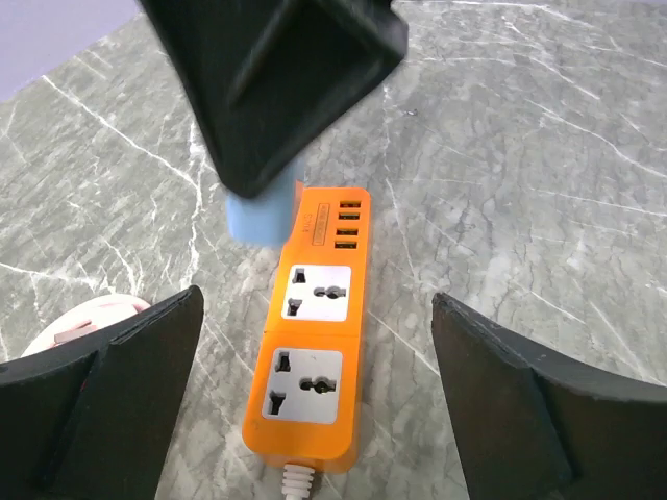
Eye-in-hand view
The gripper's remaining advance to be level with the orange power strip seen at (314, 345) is 1 cm.
